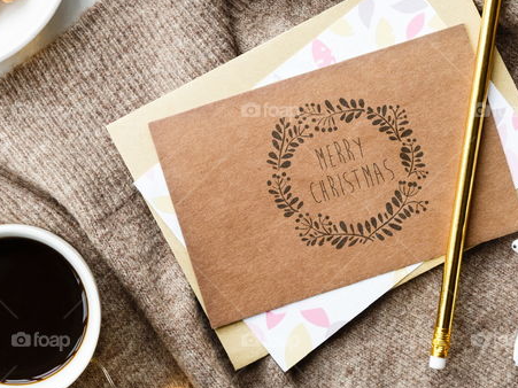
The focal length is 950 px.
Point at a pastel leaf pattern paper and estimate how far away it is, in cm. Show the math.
Pixel: (312, 59)
Endpoints: (271, 355), (426, 4)
Size in the image = √((426 − 271)² + (355 − 4)²) = 384 px
Real size ≈ 17.0 cm
Distance from the camera = focal length × real size / size in the image = 950 × 17.0 / 384 = 42.1 cm
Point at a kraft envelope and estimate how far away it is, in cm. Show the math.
Pixel: (265, 63)
Endpoints: (134, 177), (500, 56)
Size in the image = √((500 − 134)² + (177 − 56)²) = 385 px
Real size ≈ 17.0 cm
Distance from the camera = focal length × real size / size in the image = 950 × 17.0 / 385 = 41.9 cm
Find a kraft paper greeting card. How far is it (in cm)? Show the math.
Pixel: (300, 46)
Endpoints: (183, 270), (476, 12)
Size in the image = √((476 − 183)² + (270 − 12)²) = 390 px
Real size ≈ 17.3 cm
Distance from the camera = focal length × real size / size in the image = 950 × 17.3 / 390 = 42.1 cm
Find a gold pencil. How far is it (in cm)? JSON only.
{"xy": [466, 161], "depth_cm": 41.4}
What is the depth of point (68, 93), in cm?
42.6
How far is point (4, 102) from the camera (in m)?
0.429
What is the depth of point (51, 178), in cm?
42.2
